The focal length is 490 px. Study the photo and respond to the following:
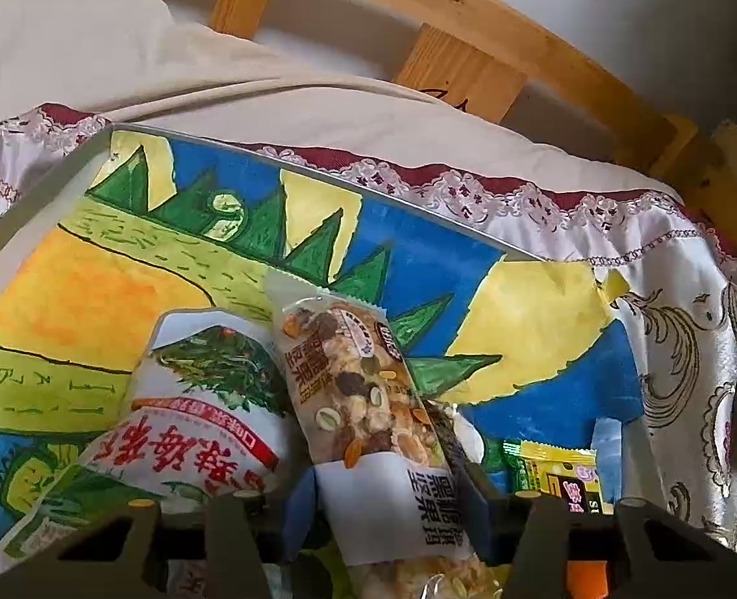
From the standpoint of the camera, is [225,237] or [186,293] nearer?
[186,293]

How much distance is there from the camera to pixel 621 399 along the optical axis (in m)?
0.250

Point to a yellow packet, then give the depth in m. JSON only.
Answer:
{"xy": [560, 469], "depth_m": 0.217}

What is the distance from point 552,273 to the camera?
0.311m

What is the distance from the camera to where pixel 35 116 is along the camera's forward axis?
0.239 meters

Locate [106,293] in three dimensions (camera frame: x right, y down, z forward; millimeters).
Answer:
(-132, -6, 219)

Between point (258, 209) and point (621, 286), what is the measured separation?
0.242m

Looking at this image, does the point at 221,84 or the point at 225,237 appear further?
the point at 221,84

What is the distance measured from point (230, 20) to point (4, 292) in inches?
12.47

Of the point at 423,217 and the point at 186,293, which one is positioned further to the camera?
the point at 423,217

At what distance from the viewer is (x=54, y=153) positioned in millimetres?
242

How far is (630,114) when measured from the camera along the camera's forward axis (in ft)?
1.522

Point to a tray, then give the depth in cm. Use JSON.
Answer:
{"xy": [79, 173], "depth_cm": 24.9}

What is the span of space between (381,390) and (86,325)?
15.1 cm

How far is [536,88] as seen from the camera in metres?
0.453

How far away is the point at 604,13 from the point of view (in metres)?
0.438

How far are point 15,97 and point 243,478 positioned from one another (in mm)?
322

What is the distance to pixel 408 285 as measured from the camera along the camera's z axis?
0.292 metres

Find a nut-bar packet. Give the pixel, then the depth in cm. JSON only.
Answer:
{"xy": [358, 401], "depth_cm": 14.4}

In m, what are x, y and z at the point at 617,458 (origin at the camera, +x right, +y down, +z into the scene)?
(0.137, 0.084, 0.229)
